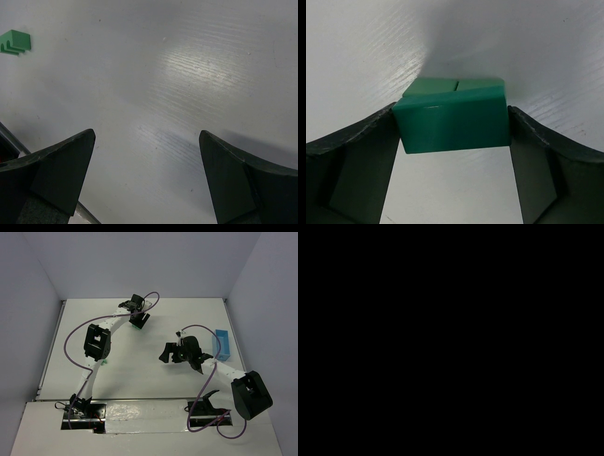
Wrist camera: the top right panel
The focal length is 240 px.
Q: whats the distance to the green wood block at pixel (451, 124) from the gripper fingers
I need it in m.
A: ~0.029 meters
